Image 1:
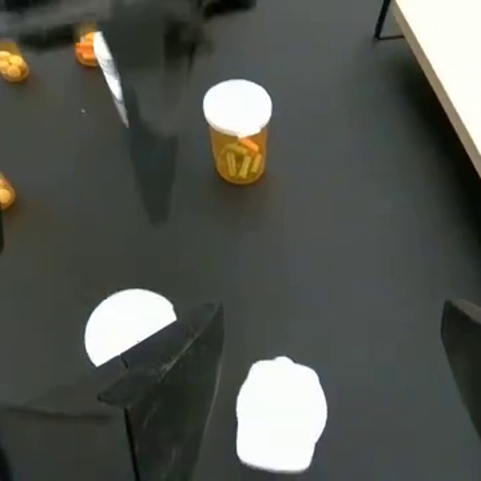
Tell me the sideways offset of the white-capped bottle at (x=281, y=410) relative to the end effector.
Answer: Left: 1.5 centimeters.
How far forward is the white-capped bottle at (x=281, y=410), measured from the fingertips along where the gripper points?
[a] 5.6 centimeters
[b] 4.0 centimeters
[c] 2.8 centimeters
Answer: a
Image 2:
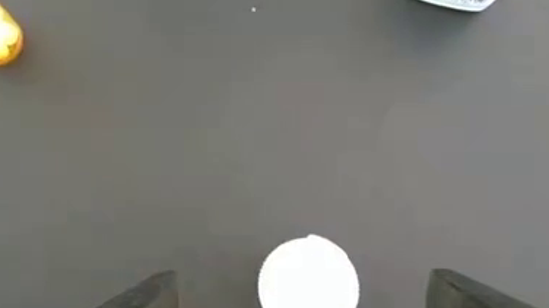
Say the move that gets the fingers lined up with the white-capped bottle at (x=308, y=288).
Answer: Right: 0.4 centimeters; down: 1.0 centimeters.
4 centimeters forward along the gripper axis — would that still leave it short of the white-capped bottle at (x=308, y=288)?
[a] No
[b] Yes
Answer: a
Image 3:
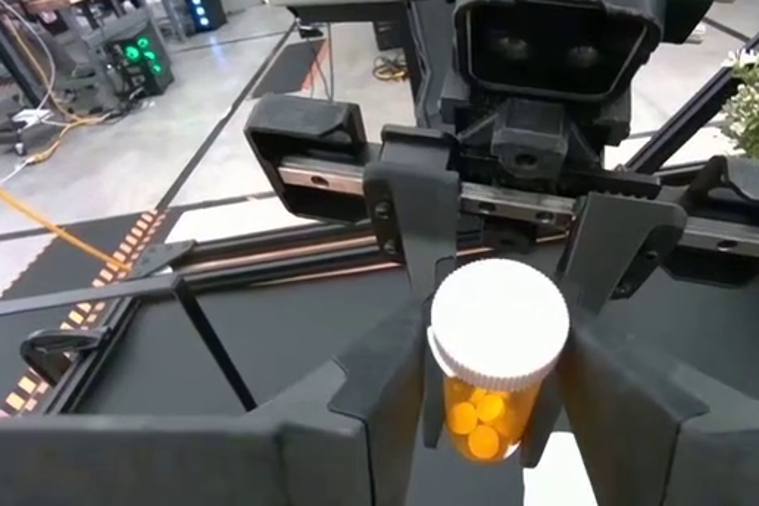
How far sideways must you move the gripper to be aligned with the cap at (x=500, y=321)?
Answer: Right: 0.1 centimeters.
